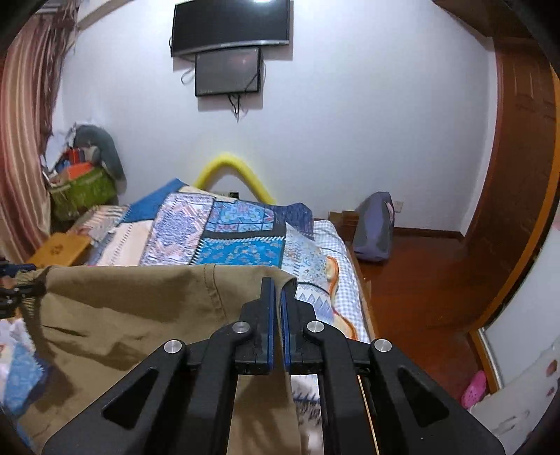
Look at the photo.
### Could you check which is nearer to the camera, the wall screen at 228,70 or point 256,242? Answer skip if you can't see it.
point 256,242

### please estimate depth for point 371,255
(in m) Leave out the unit.
1.242

### How far away does point 421,195 sit from the point where this was shot (m)? Leave out the unit.
1.406

